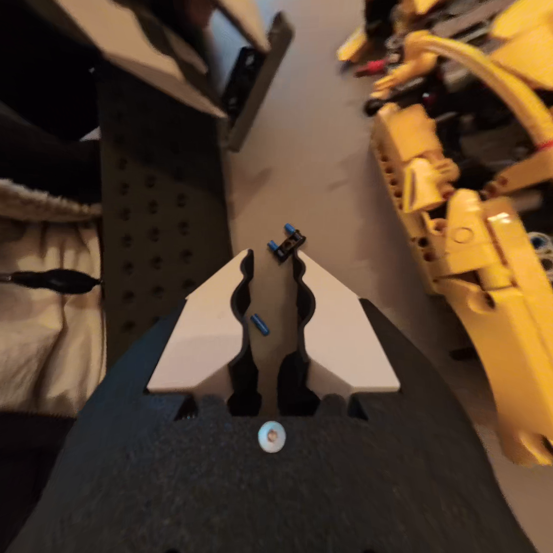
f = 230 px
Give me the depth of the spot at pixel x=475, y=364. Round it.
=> It's roughly 12 centimeters from the lens.
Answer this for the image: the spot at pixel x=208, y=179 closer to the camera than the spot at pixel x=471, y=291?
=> No.
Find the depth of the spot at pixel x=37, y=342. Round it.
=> I'd estimate 19 centimeters.
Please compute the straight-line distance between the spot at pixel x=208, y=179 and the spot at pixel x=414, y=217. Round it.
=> That's roughly 14 centimeters.
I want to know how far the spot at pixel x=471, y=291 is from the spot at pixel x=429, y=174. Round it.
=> They're about 5 centimeters apart.
